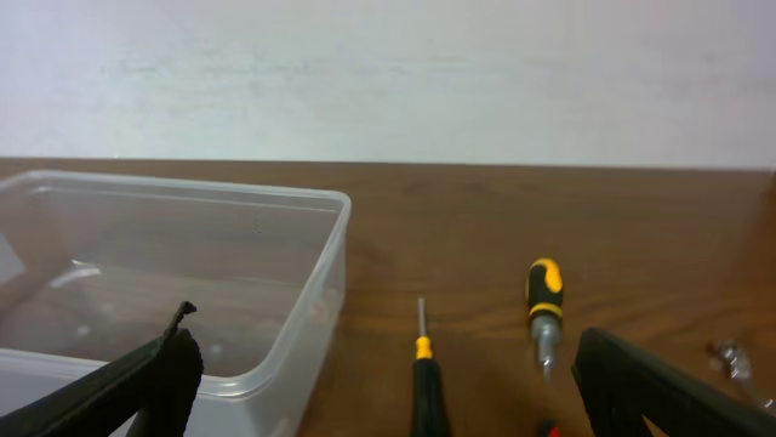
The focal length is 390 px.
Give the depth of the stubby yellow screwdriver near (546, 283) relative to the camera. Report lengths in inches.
13.1 in
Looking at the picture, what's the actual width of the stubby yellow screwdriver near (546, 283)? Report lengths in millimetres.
25 mm
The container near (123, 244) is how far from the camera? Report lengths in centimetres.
36.3 cm
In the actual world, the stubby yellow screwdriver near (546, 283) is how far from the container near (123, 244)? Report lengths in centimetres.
38.3 cm
